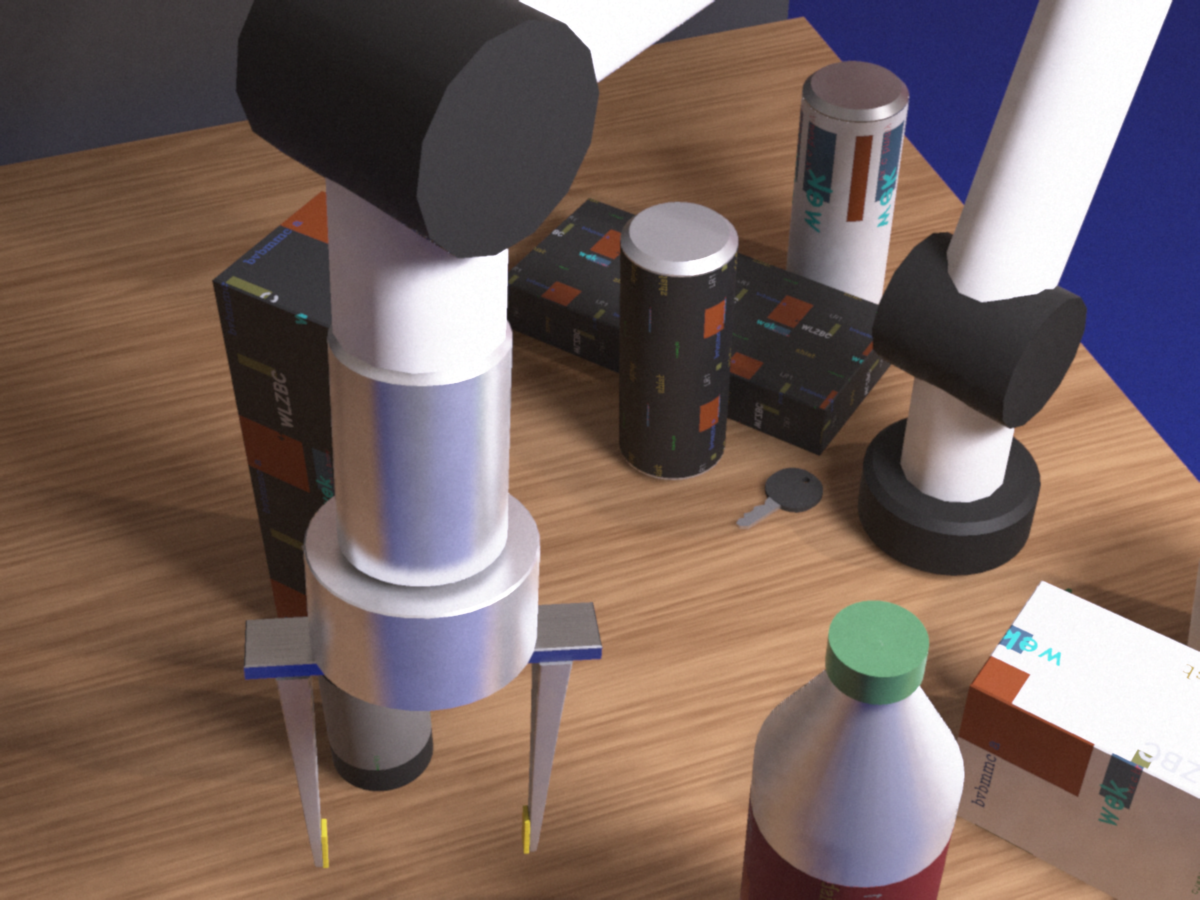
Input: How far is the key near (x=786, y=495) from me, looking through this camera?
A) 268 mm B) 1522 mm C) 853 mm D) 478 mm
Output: C
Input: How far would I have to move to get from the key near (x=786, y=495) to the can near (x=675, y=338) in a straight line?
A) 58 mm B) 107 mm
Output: B
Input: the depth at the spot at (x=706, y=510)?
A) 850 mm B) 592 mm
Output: A
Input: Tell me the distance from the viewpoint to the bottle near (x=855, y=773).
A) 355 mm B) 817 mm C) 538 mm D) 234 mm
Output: C
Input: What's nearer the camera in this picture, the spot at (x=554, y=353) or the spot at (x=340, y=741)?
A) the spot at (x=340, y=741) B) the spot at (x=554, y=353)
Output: A
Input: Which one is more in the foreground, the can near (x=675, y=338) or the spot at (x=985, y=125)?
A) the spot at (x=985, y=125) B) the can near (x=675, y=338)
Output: B
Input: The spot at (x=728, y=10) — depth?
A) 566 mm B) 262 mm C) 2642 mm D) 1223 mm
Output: D
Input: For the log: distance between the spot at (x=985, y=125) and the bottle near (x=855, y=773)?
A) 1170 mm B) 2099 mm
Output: B
